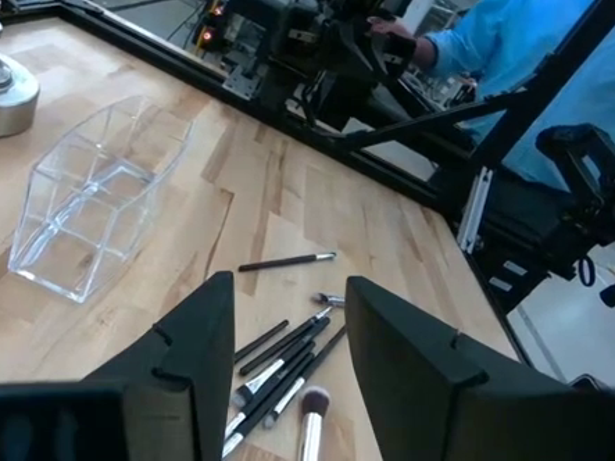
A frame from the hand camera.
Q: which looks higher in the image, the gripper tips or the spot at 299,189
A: the spot at 299,189
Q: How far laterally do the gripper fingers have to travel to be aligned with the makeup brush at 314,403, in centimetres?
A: right by 2.5 centimetres
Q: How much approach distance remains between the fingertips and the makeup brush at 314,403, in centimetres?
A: 12.1 centimetres
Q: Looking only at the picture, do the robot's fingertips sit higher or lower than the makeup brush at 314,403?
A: higher
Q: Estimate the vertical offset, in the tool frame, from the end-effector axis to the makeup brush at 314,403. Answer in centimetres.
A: down by 14.5 centimetres
